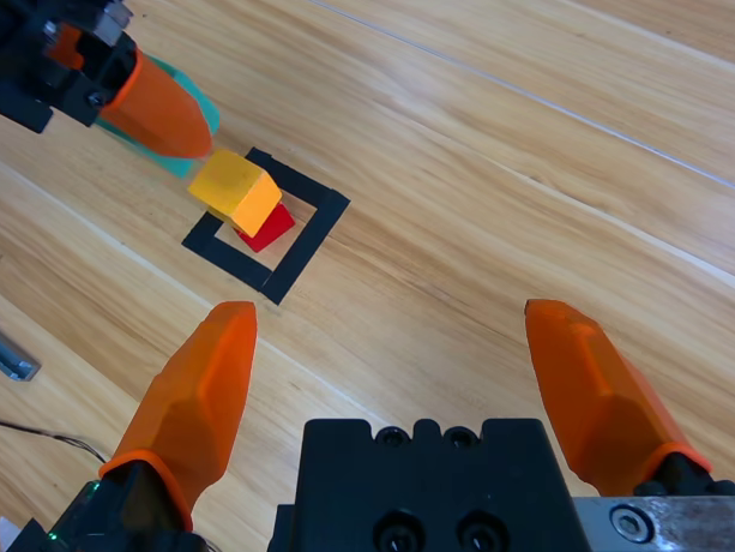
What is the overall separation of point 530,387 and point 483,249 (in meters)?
0.107

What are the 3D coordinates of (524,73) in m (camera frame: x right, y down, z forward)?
(0.133, -0.170, 0.398)

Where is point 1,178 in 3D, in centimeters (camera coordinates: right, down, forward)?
(-33.5, -8.9, 43.3)

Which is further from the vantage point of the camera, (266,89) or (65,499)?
(266,89)

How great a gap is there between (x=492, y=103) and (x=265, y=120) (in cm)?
19.5

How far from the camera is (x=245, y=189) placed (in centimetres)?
30.7

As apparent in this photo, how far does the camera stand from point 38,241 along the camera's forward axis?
408 millimetres

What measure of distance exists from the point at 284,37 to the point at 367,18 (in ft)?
0.257

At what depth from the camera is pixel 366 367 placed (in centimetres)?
34.3

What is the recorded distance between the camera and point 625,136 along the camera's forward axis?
37.1 centimetres

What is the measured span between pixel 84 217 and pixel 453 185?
0.318 m

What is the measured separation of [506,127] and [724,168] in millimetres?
166

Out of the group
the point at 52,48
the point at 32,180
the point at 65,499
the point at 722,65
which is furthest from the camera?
the point at 32,180

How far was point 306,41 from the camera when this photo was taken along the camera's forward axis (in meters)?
0.436

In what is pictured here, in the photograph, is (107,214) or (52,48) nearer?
(52,48)

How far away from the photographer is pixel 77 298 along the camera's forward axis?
15.28 inches

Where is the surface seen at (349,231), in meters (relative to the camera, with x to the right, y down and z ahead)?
(-0.014, -0.035, 0.376)

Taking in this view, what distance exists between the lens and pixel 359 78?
417 millimetres

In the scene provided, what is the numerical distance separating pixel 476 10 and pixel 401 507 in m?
0.457

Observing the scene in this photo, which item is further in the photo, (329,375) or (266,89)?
(266,89)

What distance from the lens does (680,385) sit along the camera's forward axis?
0.313 m

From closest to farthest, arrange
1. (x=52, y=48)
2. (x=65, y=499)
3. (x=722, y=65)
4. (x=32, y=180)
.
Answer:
(x=52, y=48), (x=65, y=499), (x=722, y=65), (x=32, y=180)

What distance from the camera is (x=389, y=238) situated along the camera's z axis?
1.214 ft
